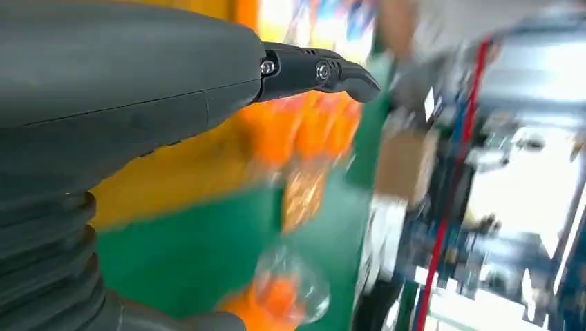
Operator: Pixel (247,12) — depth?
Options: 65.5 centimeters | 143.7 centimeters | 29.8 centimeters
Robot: 29.8 centimeters
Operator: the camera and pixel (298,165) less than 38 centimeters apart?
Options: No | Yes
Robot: No
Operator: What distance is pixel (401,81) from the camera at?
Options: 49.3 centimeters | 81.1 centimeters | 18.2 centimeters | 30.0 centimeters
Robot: 81.1 centimeters
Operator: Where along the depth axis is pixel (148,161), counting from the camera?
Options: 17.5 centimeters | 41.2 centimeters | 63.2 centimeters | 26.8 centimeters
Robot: 26.8 centimeters
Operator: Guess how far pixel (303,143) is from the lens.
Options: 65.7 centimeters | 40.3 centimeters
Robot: 40.3 centimeters
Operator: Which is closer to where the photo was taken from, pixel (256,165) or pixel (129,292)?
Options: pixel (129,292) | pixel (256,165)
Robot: pixel (129,292)
